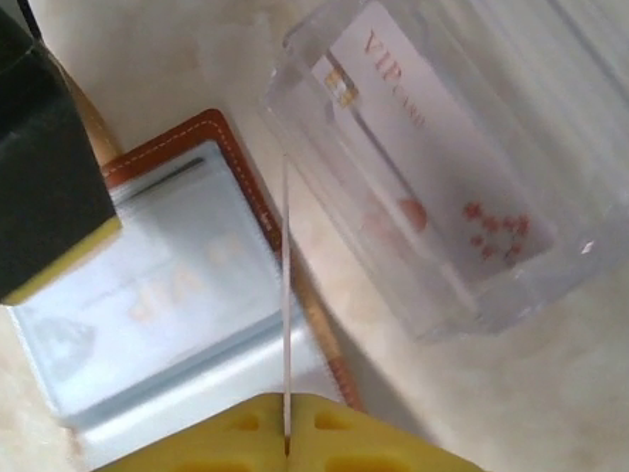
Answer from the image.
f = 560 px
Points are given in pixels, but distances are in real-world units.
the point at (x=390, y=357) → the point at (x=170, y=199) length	9.6 centimeters
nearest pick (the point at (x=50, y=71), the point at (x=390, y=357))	the point at (x=50, y=71)
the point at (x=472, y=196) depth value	19.8 centimeters
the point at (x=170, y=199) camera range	19.7 centimeters
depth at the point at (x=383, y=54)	20.1 centimeters
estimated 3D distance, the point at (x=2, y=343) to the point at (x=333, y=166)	14.5 centimeters
